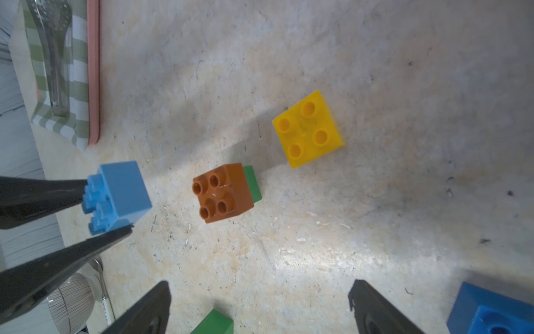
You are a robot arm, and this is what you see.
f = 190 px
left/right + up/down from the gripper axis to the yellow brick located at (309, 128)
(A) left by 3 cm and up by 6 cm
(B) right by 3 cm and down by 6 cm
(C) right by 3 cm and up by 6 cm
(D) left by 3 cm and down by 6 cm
C
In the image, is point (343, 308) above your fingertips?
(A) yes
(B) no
B
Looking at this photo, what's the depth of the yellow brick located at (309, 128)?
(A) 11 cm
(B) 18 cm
A
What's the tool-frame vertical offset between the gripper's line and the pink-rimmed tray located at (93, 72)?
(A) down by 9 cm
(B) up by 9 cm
B
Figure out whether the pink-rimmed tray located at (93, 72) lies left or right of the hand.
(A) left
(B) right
A
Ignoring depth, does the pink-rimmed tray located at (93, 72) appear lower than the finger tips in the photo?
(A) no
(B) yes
A
